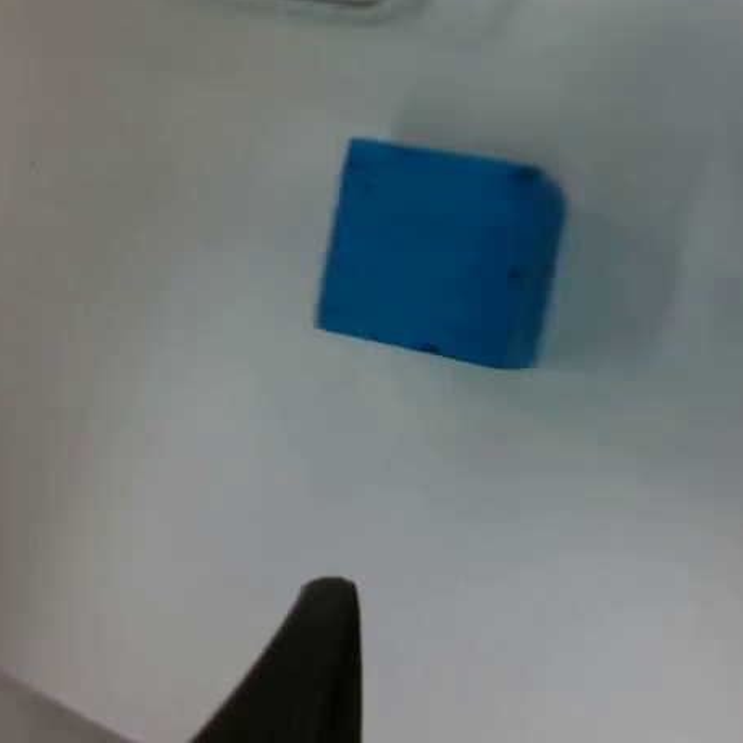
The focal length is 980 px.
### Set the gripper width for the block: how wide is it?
Approx. 6.4 cm

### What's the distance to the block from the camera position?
Approx. 24.3 cm

